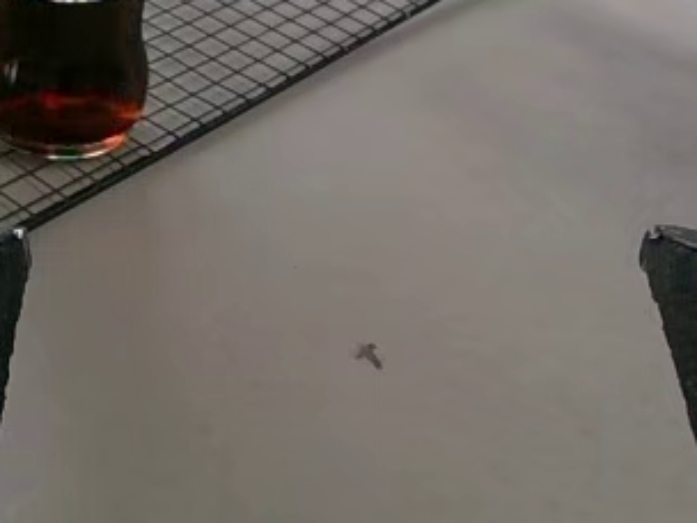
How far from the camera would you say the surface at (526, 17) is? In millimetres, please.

422mm

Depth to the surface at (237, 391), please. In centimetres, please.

22.4cm

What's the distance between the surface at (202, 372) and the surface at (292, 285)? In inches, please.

1.7in

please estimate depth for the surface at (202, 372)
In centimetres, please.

22.6cm

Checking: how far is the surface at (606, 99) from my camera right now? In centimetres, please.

37.8cm

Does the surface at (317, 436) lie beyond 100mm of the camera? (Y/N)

Y

